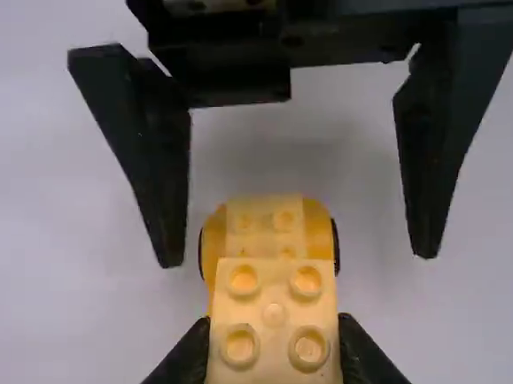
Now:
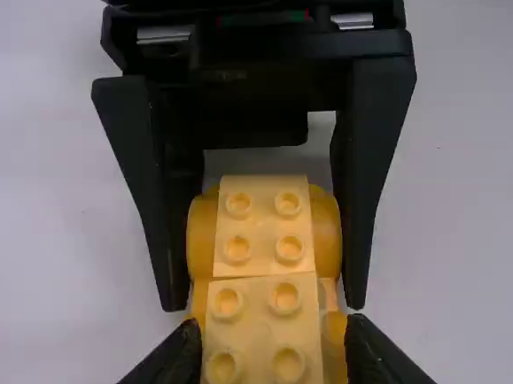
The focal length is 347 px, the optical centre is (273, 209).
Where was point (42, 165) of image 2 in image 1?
[86, 200]
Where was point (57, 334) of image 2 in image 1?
[114, 351]
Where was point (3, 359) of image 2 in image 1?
[73, 375]
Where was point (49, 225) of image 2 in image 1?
[97, 255]
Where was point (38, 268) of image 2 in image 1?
[92, 294]
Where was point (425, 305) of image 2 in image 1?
[438, 310]
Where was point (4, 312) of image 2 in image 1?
[69, 335]
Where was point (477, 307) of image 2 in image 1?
[486, 309]
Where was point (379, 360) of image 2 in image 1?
on the gripper
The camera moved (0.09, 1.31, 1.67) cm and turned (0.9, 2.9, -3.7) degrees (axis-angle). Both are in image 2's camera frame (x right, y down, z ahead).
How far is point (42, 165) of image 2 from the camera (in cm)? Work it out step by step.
In image 1: (86, 200)
Lens distortion: small
With the camera's turn undone = (86, 200) rotated by (-0.9, -2.9, 3.7) degrees = (64, 192)
Disparity in y = 192 - 165 = 27 px
Pixels from centre = 192 - 209 = -17 px
Depth = (focal length · move down - pixels from centre · move ahead) / disparity = (347 · 1.31 - (-17) · 1.67) / 27 = (454.57 - (-28.39)) / 27 = 482.96 / 27 = 17.9 cm
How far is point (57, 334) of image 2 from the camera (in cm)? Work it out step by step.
In image 1: (114, 351)
Lens distortion: small
With the camera's turn undone = (114, 351) rotated by (-0.9, -2.9, 3.7) degrees = (82, 350)
Disparity in x = 82 - 57 = 25 px
Pixels from centre = 82 - 273 = -191 px
Depth = (focal length · move right - pixels from centre · move ahead) / disparity = (347 · 0.09 - (-191) · 1.67) / 25 = (31.23 - (-318.97)) / 25 = 350.2 / 25 = 14.0 cm
